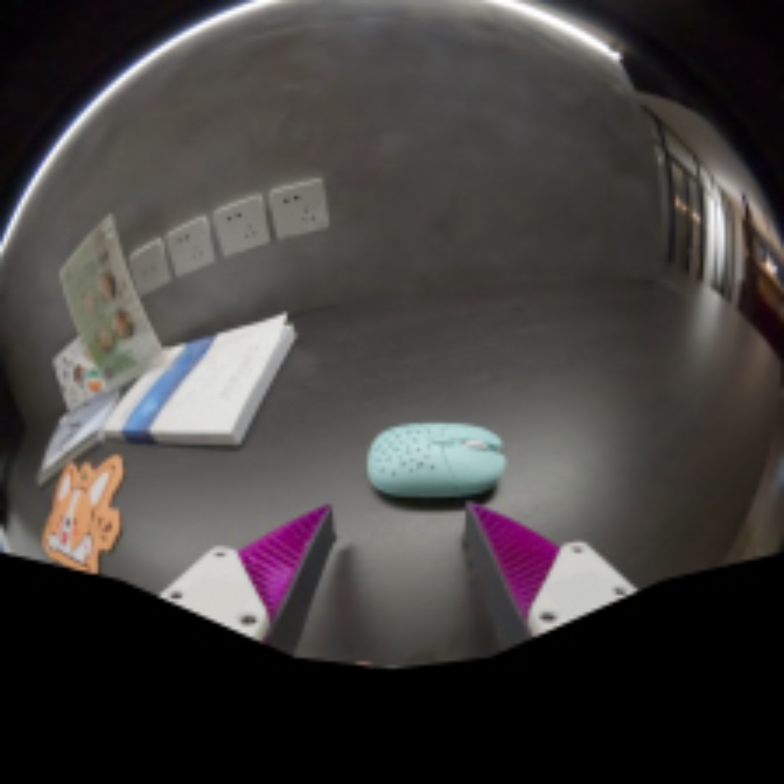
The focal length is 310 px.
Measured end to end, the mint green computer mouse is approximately 4 in.
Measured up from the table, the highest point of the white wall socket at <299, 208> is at 9 in.
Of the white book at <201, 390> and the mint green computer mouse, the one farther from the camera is the white book.
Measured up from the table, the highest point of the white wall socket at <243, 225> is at 9 in.
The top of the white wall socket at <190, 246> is 9 in above the table.
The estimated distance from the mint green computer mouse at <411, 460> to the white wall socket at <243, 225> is 18 in.
